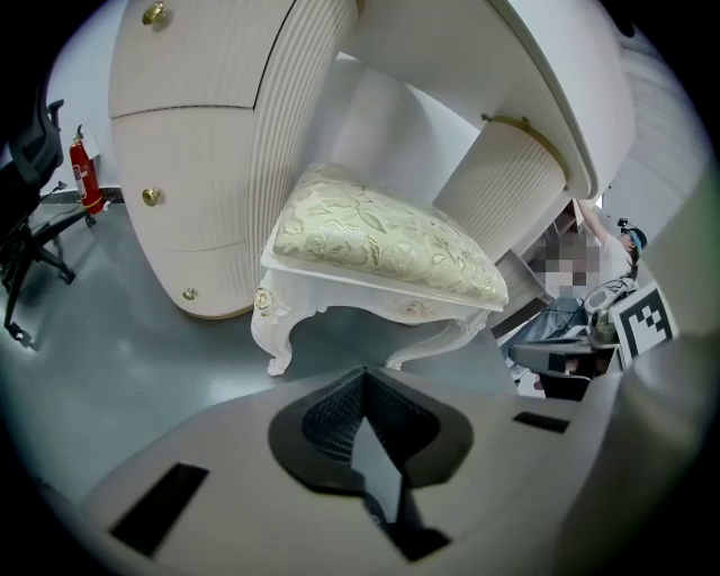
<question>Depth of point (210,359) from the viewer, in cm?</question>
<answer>~30.3 cm</answer>
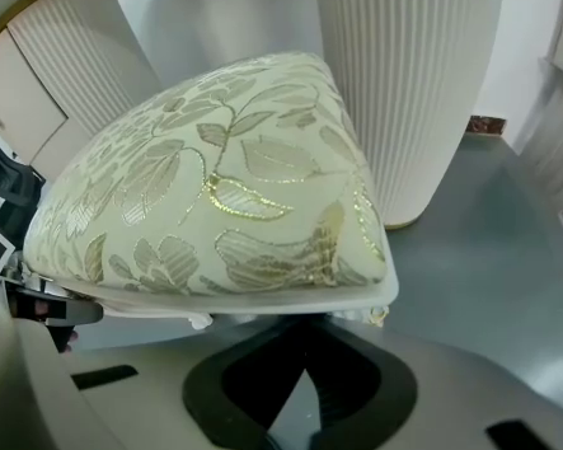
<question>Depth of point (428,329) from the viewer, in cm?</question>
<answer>~30.3 cm</answer>
